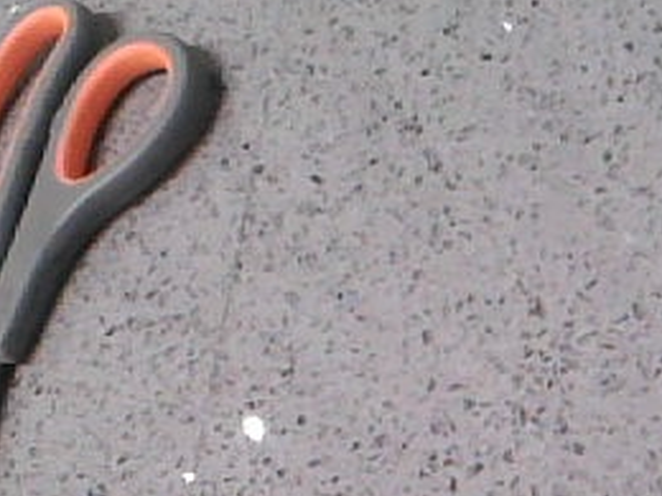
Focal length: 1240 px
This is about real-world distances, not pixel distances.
Pixel (385, 194) and pixel (316, 365) sit about four centimetres from each other.
The camera is separated from pixel (355, 342) by twenty-seven centimetres.
The 3D distance between pixel (355, 342) and pixel (296, 8) comes to ten centimetres.
The distance from the camera to pixel (296, 8) comes out to thirty-three centimetres.
Looking through the camera, pixel (316, 365) is about twenty-seven centimetres away.
From the camera's viewpoint, the farther of pixel (8, 52) and pixel (385, 194) is pixel (8, 52).
